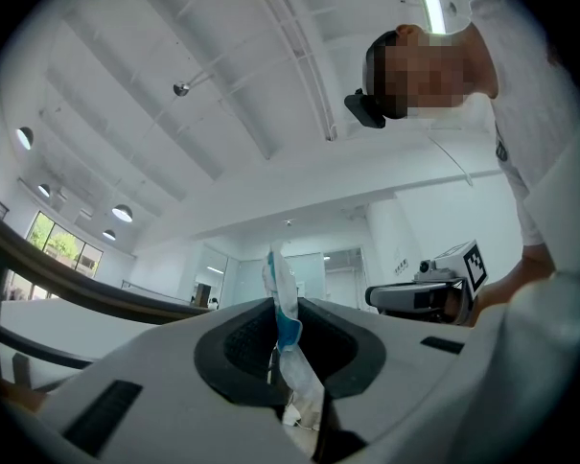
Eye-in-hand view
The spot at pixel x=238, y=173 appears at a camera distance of 3.29 metres.
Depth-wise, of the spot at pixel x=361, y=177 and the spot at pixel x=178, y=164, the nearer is the spot at pixel x=361, y=177.
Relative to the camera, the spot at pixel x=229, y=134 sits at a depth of 2.65 metres.
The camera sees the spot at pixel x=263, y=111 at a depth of 2.29 metres.
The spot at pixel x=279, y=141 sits 2.85 metres from the camera.
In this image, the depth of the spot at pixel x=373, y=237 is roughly 3.58 metres.
